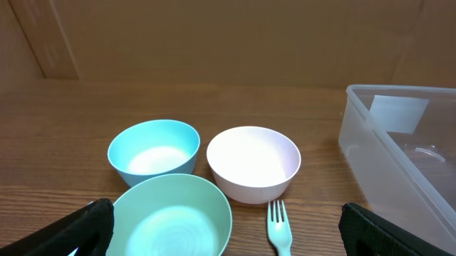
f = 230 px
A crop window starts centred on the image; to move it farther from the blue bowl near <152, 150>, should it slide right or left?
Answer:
right
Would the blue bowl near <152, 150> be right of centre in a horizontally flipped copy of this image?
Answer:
yes
